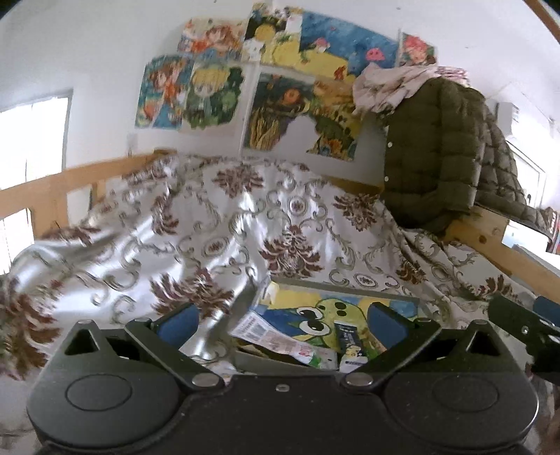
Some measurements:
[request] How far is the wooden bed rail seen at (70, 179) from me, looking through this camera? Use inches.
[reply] 17.4
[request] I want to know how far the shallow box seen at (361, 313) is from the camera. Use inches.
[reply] 20.0
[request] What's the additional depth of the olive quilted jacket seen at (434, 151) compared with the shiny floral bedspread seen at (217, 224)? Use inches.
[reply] 5.1
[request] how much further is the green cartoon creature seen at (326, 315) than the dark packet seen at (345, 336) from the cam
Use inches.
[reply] 3.2
